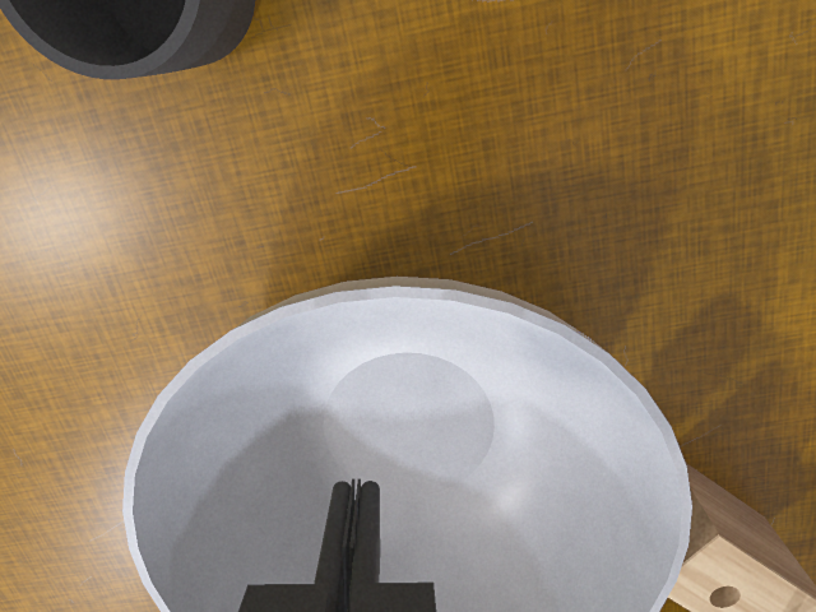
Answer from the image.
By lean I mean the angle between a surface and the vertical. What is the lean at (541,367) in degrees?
Approx. 43 deg
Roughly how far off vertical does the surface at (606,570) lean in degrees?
Approx. 21 deg
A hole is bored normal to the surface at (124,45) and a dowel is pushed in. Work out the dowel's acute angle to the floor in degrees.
Approx. 3 deg
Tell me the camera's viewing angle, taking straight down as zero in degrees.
Approx. 23 deg
